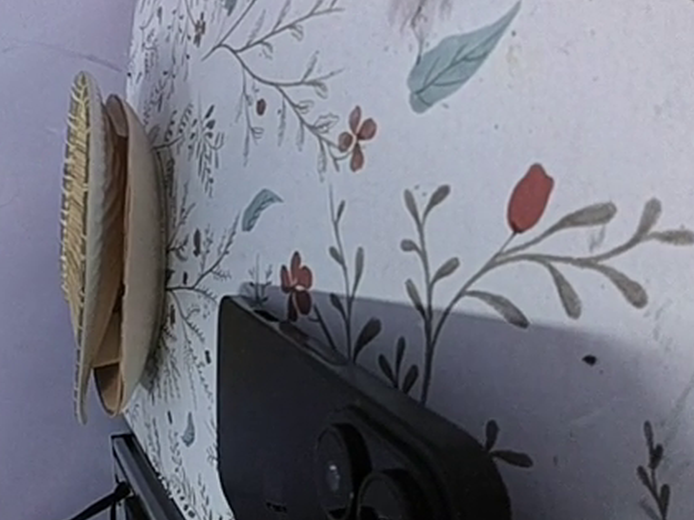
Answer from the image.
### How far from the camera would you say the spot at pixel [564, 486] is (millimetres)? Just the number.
75

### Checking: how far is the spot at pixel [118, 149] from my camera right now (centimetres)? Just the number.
25.3

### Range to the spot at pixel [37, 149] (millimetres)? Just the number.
476

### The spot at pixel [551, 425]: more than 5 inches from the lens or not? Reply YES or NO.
NO

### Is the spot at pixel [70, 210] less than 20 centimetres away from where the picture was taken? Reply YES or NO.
NO

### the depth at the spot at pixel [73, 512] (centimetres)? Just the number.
49.5

